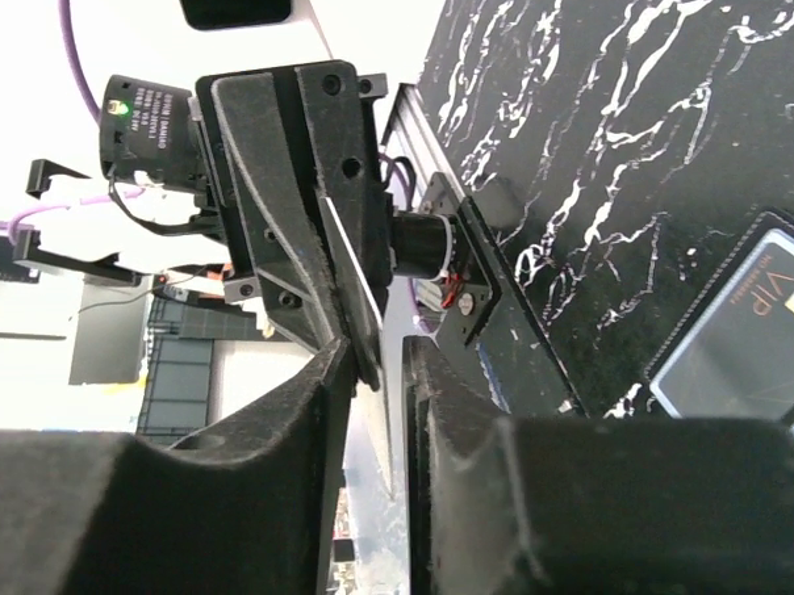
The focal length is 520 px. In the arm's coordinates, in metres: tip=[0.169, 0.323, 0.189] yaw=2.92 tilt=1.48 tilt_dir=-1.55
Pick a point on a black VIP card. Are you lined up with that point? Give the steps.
Black VIP card: pixel (749, 361)
Going straight down, the gripper lands at: (760, 385)
Offset right in the picture ≈ -0.001 m
Offset up in the picture ≈ 0.010 m
Picture right, in the arm's axes = (cos(yaw), sin(yaw)) = (cos(2.92), sin(2.92)) = (-0.976, 0.220)
Picture up, in the arm's axes = (-sin(yaw), cos(yaw)) = (-0.220, -0.976)
Move = offset right · picture right + offset up · picture up = -0.001 · (-0.976, 0.220) + 0.010 · (-0.220, -0.976) = (-0.001, -0.010) m
Goal = tip + move = (0.169, 0.323) + (-0.001, -0.010) = (0.168, 0.313) m
Distance to move = √((-0.001)² + (-0.010)²) = 0.010 m
Lined up (within 0.02 m)? 0.010 < 0.02, so yes
